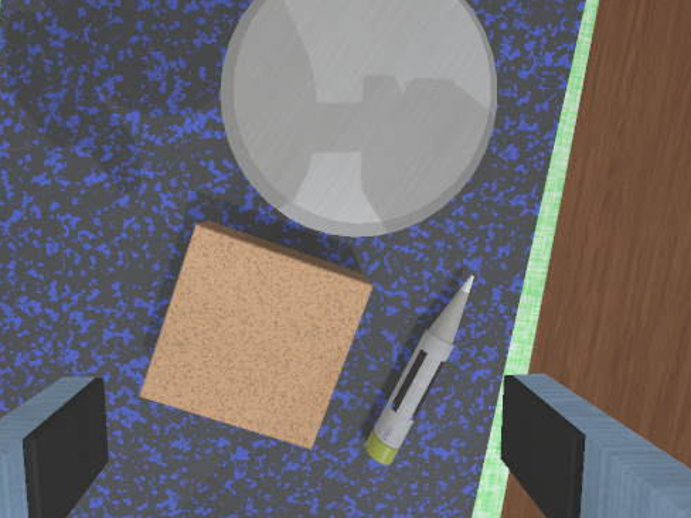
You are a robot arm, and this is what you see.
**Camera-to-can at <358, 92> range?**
9.2 centimetres from the camera.

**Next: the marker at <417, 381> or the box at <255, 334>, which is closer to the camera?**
The box is nearer the lens.

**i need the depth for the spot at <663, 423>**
Estimated at 112.0 centimetres.

